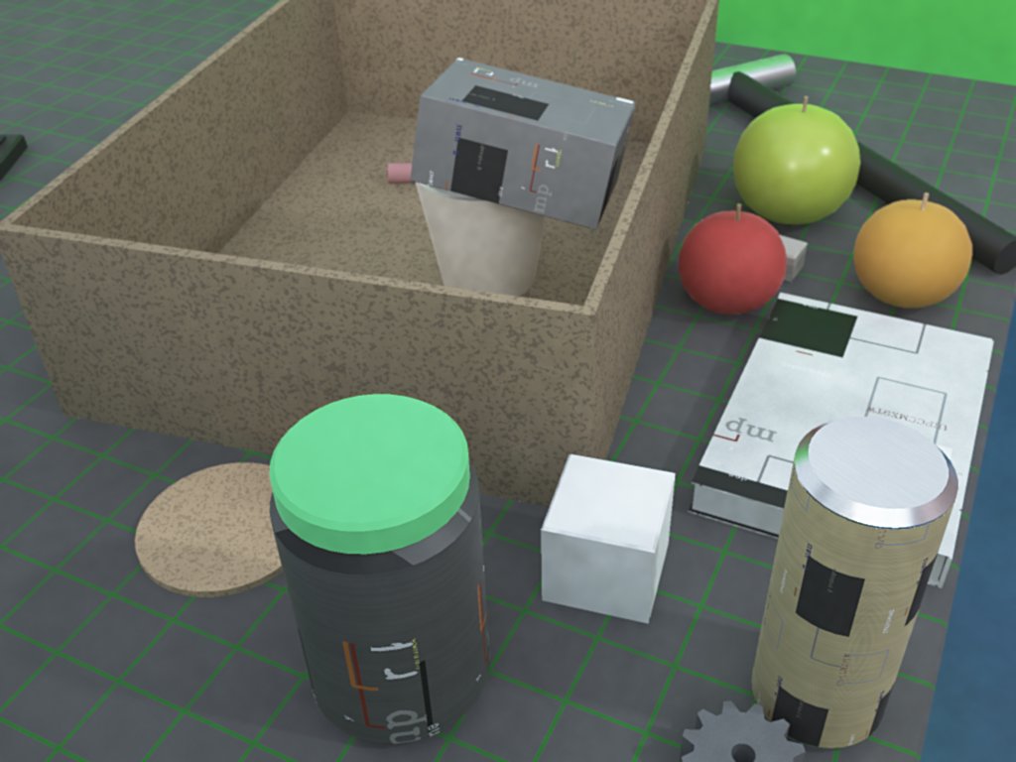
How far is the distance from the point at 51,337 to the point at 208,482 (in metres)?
0.115

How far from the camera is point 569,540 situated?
45.2cm

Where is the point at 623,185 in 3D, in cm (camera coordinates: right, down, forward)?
(8.4, -14.2, 77.4)

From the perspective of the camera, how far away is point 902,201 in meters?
0.636

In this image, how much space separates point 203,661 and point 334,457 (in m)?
0.148

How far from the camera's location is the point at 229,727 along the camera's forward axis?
43.7cm

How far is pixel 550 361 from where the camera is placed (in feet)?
1.546

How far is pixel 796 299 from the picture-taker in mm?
626

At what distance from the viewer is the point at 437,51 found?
0.827 meters

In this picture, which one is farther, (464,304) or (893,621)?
(464,304)

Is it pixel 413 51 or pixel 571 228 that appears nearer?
pixel 571 228

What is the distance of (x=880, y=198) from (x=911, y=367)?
22.3cm

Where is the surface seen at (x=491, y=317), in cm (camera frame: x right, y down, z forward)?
(-0.7, -2.8, 46.5)

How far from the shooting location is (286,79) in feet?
2.530

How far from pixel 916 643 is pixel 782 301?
0.757 ft

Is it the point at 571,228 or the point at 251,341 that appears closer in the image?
the point at 251,341

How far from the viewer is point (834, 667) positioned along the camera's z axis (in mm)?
385
